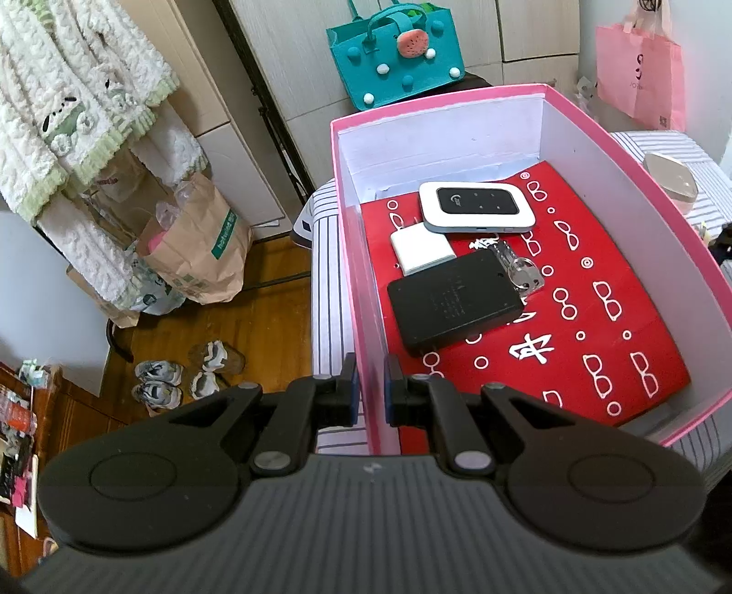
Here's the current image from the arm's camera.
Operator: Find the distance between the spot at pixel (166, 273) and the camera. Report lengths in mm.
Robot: 880
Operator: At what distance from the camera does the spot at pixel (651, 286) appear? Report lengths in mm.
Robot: 189
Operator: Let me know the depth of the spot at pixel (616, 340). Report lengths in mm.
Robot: 191
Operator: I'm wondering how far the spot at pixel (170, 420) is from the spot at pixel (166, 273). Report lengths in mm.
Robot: 986
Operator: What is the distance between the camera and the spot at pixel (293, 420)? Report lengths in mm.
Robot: 74
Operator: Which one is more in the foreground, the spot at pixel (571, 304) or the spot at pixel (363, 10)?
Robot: spot at pixel (571, 304)
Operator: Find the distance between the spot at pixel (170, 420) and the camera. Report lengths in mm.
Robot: 65
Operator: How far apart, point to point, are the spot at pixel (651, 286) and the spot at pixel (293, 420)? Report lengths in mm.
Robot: 256
